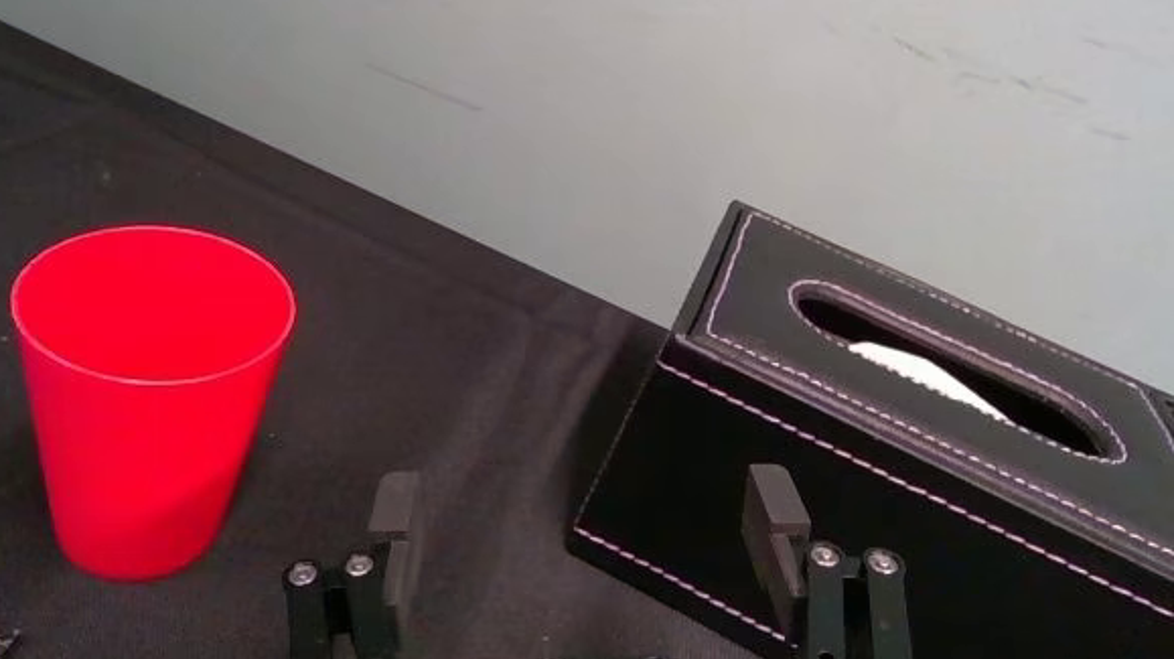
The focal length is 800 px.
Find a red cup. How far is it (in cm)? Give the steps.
Position in the image: (153, 329)
Edge pixels: (137, 225), (201, 551)
Span in the image = √((201 - 137)² + (551 - 225)²) = 332 px
True span ≈ 9.3 cm
Depth = focal length · true span / span in the image = 800 · 9.3 / 332 = 22.4 cm
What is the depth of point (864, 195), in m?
0.646
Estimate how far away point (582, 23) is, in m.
0.663
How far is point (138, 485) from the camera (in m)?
0.190
